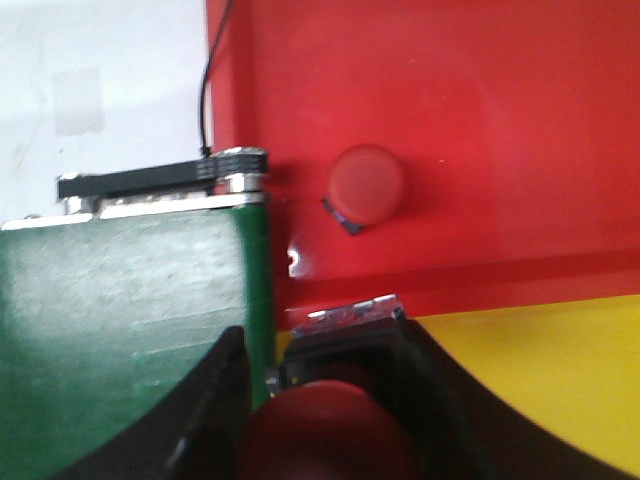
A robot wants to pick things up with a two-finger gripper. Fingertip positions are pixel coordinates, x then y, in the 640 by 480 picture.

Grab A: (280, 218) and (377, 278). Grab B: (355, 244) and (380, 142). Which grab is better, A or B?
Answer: B

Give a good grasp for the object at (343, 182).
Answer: [[312, 163], [411, 220]]

